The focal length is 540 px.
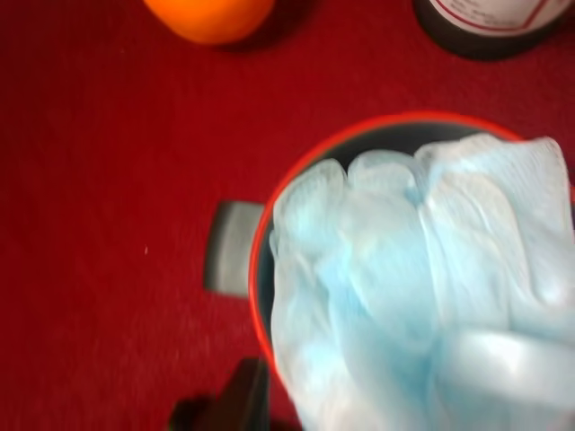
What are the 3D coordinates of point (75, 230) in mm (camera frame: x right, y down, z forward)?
(-121, 7, 305)

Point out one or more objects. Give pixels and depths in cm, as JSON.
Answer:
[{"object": "pouf", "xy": [413, 287], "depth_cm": 17.6}]

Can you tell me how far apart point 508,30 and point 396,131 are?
8.6 centimetres

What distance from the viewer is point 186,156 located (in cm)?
30.3

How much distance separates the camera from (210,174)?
30.0cm

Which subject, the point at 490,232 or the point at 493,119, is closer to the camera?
the point at 490,232

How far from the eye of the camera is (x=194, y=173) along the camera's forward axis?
0.301 m

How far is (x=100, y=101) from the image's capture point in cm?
31.1

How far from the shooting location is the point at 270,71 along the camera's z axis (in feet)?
0.993

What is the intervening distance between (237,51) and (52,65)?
0.108m

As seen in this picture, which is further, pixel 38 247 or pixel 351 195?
pixel 38 247

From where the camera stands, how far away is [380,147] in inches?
8.78

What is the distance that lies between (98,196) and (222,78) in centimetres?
9.5

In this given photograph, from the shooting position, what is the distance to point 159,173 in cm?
30.3

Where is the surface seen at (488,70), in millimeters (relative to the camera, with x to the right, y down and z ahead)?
(103, -78, 290)

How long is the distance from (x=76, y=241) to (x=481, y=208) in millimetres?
222

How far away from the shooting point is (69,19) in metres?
0.319
